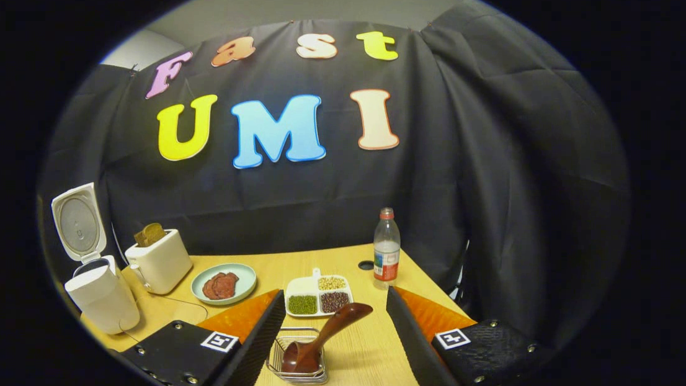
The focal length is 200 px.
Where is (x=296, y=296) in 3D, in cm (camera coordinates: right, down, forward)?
(-10.5, 27.0, 39.3)

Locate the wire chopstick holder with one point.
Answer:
(299, 369)

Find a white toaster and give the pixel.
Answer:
(158, 263)

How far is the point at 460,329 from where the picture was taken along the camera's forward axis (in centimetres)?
6.0

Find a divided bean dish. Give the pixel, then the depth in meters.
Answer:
(316, 296), 0.391 meters

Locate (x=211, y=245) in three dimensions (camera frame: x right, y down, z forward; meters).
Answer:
(-0.566, 0.245, 0.693)

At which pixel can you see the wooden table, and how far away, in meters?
(432,291), 0.378 meters

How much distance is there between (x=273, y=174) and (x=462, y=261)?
84.5cm

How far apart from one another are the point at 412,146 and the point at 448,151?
0.484ft

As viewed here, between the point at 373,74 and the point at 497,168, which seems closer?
the point at 497,168

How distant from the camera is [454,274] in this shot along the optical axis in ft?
2.233

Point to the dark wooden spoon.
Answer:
(343, 318)

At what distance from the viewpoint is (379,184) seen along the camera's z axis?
2.486 ft

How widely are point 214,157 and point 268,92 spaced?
14.23 inches

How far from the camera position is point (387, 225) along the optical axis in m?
0.406

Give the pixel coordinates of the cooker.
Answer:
(100,295)

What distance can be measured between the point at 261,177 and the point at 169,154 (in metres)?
0.477

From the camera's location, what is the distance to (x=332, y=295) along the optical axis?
39.4 centimetres

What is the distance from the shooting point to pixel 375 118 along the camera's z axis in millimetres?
729

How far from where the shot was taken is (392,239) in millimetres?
403

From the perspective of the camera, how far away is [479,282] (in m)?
0.531

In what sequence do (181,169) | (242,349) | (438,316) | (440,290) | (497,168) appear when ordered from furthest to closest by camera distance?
(181,169), (497,168), (440,290), (438,316), (242,349)
